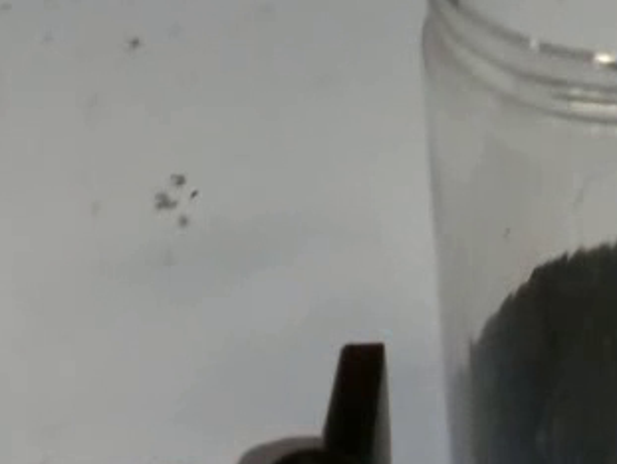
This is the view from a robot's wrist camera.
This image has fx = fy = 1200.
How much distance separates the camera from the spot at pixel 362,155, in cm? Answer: 41.9 centimetres
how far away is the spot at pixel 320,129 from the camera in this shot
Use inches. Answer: 17.0 inches
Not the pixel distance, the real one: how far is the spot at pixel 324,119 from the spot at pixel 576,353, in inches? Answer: 9.4 inches
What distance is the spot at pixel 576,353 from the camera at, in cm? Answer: 20.8 centimetres
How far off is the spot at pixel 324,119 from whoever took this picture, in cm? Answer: 43.5 centimetres
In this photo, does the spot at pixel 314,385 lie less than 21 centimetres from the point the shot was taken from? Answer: No
